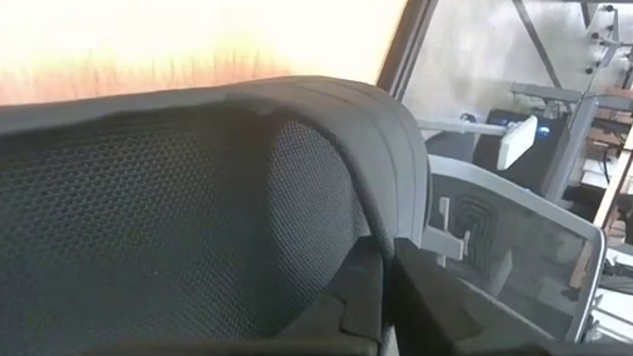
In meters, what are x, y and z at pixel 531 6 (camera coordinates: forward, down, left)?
(2.653, -1.133, -1.420)

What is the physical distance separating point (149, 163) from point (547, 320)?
1258mm

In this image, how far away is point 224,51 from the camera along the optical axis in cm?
30.4

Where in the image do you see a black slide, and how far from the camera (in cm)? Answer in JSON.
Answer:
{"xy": [162, 194], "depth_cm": 13.3}

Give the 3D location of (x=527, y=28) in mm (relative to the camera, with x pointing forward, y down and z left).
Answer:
(2714, -1016, -1429)

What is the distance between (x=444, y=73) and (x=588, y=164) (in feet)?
5.046

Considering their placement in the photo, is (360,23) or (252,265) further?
(360,23)

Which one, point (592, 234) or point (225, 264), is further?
point (592, 234)

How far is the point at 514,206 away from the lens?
3.584 ft

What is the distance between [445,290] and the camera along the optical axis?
0.072m

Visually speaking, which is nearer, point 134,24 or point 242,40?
point 134,24

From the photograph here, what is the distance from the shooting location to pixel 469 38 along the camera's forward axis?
7.347 ft

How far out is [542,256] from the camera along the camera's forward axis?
1.062 m

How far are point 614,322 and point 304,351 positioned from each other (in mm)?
4253

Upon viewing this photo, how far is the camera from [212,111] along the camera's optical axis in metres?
0.139

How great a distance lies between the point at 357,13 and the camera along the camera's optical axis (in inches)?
15.13

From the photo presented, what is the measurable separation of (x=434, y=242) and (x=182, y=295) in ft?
4.000

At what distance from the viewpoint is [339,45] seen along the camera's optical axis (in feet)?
1.254
